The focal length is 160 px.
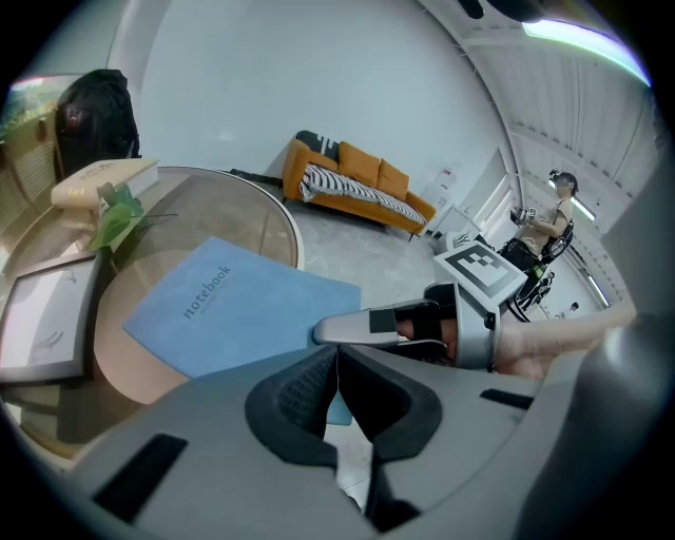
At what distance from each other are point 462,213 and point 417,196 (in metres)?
1.52

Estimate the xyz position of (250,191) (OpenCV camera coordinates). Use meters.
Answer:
(-0.219, -0.194, 0.353)

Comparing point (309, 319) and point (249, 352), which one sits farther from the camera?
point (309, 319)

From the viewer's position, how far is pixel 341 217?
5.673 feet

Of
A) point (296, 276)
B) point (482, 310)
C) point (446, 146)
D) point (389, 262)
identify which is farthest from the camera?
point (446, 146)

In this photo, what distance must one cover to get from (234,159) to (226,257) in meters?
1.85

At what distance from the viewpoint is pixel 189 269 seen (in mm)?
141

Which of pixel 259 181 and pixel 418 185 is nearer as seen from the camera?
pixel 259 181

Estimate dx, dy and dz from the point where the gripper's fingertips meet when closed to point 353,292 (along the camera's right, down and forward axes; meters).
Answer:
(0.014, -0.021, 0.089)

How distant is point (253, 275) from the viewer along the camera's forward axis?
0.532ft

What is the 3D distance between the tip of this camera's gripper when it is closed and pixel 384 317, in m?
0.03

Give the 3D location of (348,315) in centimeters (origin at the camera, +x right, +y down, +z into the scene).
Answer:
(1.0, 4.2, 13.4)

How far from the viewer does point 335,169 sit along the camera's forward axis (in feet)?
4.93

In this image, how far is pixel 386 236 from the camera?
189.2 cm

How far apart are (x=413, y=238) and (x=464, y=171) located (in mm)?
1690

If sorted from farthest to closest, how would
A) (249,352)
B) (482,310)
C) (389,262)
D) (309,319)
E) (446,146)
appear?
(446,146) > (389,262) > (309,319) > (249,352) > (482,310)

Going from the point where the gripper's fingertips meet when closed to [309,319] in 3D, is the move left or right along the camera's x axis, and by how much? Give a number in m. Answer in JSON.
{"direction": "left", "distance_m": 0.036}

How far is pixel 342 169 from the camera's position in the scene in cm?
150.2

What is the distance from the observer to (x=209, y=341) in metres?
0.11

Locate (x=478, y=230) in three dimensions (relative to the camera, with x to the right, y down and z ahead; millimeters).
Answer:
(2963, -776, 2631)

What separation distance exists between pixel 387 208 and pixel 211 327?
167.4 centimetres

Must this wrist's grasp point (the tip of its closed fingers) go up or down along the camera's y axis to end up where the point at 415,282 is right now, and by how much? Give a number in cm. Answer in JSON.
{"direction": "down", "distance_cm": 8.0}

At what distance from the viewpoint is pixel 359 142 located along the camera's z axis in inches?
61.39

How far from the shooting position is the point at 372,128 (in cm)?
146.0

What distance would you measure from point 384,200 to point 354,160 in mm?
566

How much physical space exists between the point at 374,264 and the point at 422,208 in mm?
1256
